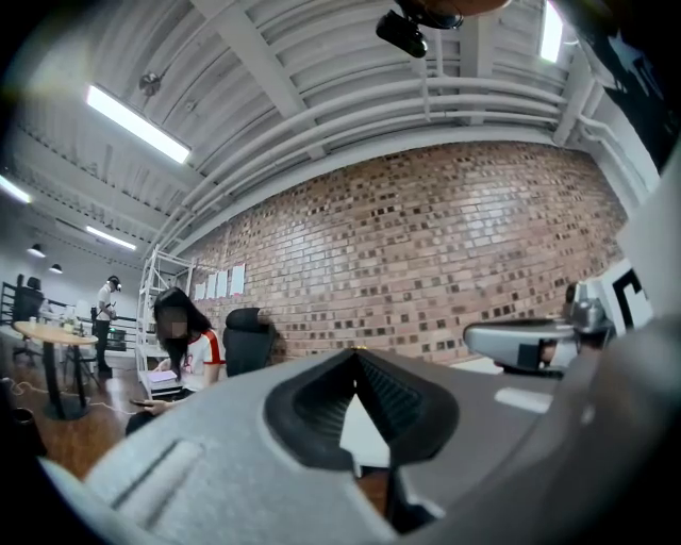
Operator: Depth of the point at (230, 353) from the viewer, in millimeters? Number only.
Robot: 920
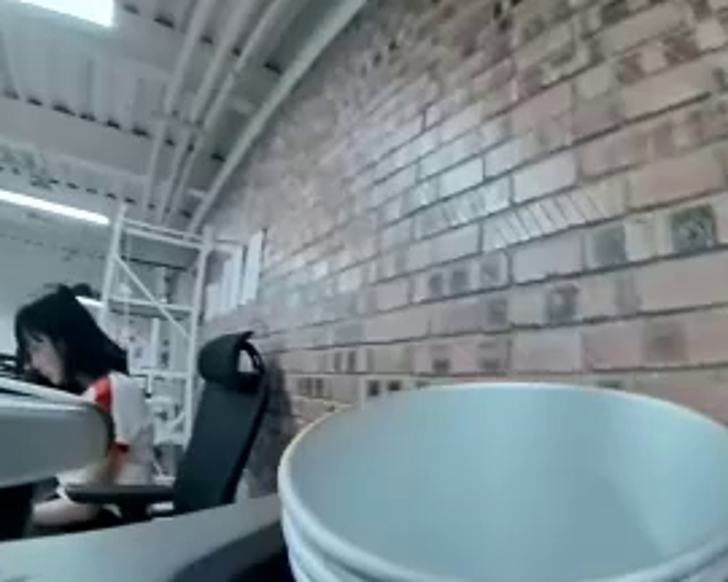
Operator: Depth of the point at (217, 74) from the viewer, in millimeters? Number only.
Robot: 2111
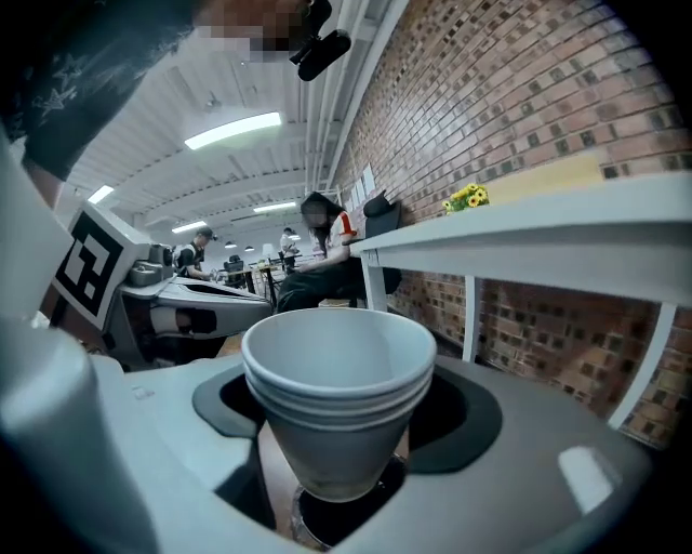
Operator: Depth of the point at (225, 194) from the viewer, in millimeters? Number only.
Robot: 3104
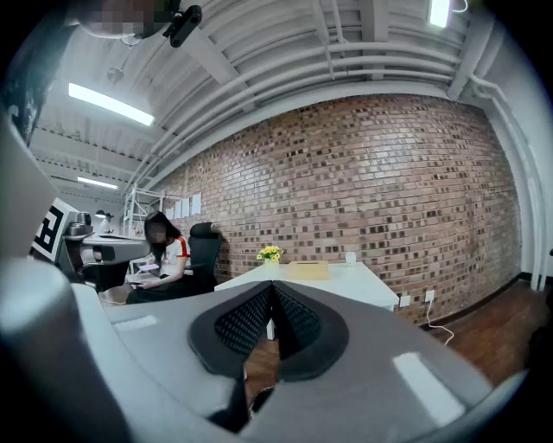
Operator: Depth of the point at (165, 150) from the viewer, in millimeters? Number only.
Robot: 1731
